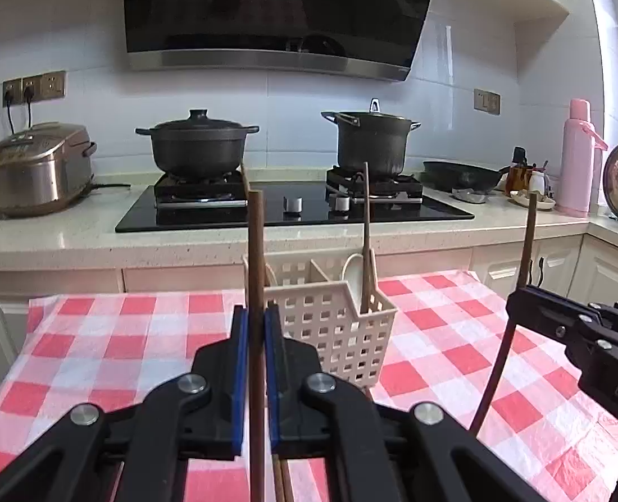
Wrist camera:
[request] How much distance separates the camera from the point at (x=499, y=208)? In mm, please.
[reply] 941 mm
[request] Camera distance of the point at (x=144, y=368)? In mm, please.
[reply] 377 mm
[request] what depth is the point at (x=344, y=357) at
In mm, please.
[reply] 349 mm
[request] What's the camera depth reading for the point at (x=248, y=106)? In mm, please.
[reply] 1039 mm
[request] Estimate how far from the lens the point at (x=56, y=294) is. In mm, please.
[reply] 504 mm
